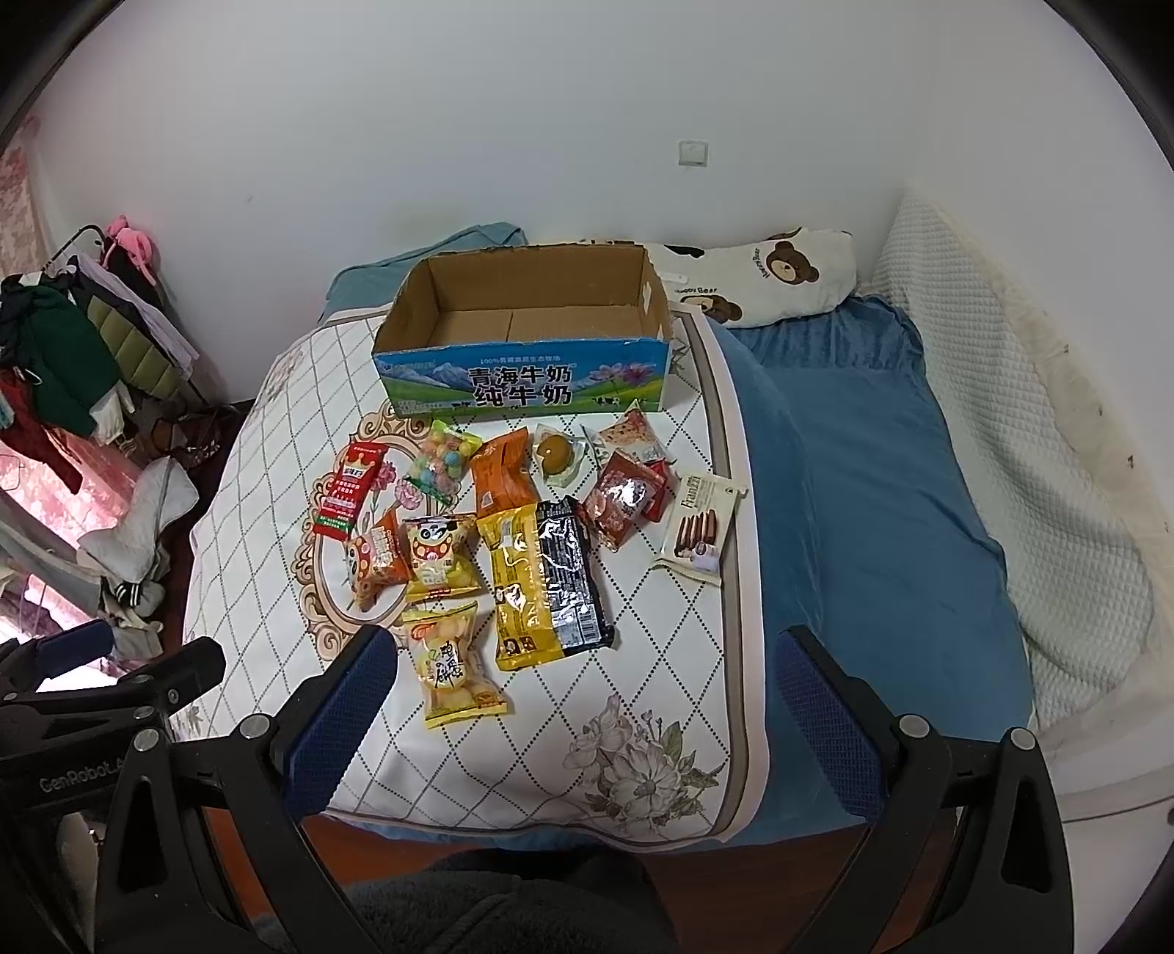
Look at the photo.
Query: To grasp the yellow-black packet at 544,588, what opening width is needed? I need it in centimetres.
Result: Approximately 10.4 cm
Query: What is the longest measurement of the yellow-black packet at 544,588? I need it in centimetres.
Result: Approximately 16.6 cm
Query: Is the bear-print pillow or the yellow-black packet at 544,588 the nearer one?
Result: The yellow-black packet
